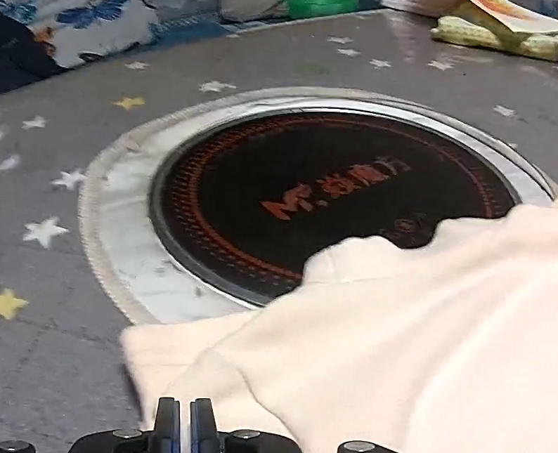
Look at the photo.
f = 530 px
Would the round black induction cooktop at (321, 198) be more than 22cm from the camera in this shot? Answer in JSON. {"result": true}
Need depth of the cream garment at (426, 338) from the camera. (in cm) Answer in JSON. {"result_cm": 19.9}
Distance of the spot at (75, 124) relative to the cream garment at (426, 338) in cm? Answer in JSON. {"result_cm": 32.7}
the spot at (75, 124) further than 80cm from cam
Answer in JSON. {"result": false}
How far away does the spot at (410, 347) sit from the point where this was shot in cm? Answer in JSON. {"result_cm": 19.4}
am i right that the spot at (72, 420) is further from camera than the spot at (273, 61)
Answer in JSON. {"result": false}
I'd like the distance from the camera to the spot at (315, 48). (in cm) Answer in JSON. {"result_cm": 57.0}
How far away does the spot at (180, 358) sit from the point where this was shot in cm? Answer in JSON. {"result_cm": 18.6}
